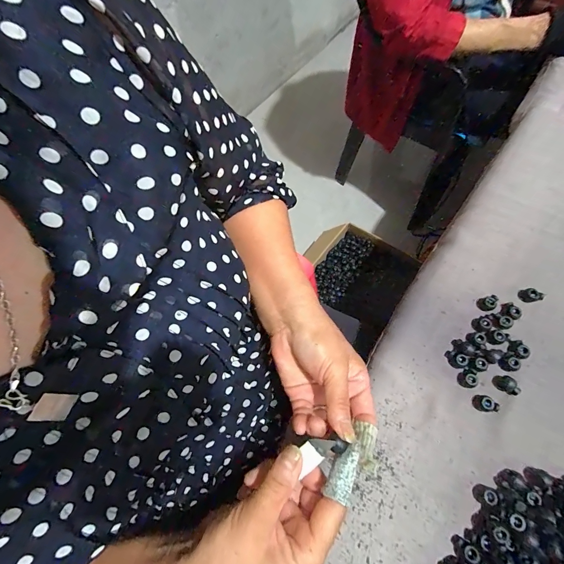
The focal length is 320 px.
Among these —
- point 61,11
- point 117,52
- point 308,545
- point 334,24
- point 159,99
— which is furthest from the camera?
point 334,24

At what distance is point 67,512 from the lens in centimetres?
18.6

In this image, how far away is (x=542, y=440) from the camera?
309 millimetres

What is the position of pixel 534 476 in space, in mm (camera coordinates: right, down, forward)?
(233, 179, 292)

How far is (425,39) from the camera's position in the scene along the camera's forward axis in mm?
586

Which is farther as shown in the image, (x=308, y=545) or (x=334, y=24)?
(x=334, y=24)

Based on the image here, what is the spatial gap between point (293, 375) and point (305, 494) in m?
0.09

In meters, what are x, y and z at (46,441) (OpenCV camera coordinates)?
(-0.133, 0.090, 0.179)

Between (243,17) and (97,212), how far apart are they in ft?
4.24

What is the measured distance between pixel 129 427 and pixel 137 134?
0.18 m

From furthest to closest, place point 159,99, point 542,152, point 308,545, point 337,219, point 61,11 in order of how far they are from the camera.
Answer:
point 337,219 > point 542,152 > point 308,545 > point 159,99 > point 61,11

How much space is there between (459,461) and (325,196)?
0.94 meters

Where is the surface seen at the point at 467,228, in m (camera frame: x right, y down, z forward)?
(0.239, -0.069, 0.408)

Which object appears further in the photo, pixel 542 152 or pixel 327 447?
pixel 542 152

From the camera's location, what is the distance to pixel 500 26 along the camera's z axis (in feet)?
1.83

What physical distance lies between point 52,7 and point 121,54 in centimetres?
3.2

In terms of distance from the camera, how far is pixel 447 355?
0.34 meters

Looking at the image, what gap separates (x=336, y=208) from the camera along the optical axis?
42.52 inches

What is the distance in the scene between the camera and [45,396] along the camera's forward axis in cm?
16.9

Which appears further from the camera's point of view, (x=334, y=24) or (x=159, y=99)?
(x=334, y=24)

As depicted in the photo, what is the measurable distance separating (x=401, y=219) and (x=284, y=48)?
35.28 inches

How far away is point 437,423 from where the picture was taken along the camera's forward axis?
32.0 centimetres

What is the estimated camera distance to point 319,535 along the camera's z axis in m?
0.22
